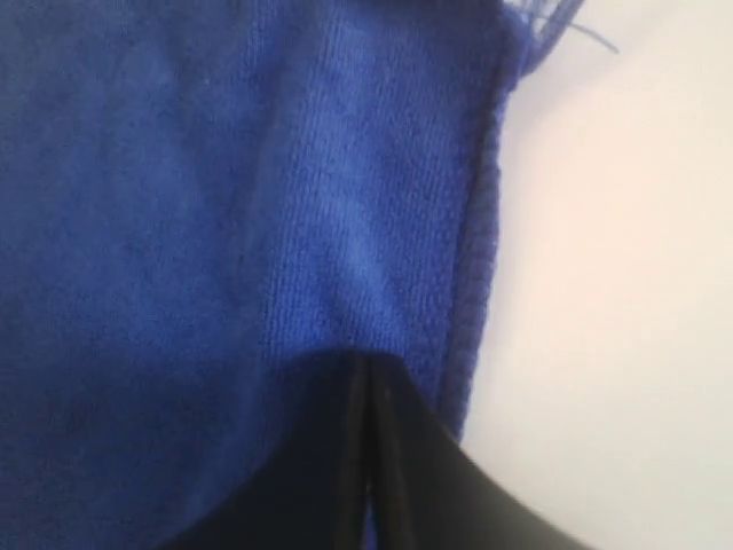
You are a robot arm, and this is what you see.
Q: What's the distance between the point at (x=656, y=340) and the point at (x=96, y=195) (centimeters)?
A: approx. 11.5 centimeters
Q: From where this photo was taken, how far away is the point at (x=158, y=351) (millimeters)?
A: approx. 117 millimeters
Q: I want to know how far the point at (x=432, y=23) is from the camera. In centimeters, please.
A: approx. 11.3 centimeters
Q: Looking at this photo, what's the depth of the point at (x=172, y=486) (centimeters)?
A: approx. 11.6 centimeters
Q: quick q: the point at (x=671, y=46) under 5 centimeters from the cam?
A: no
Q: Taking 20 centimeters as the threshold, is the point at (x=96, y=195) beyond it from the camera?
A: no
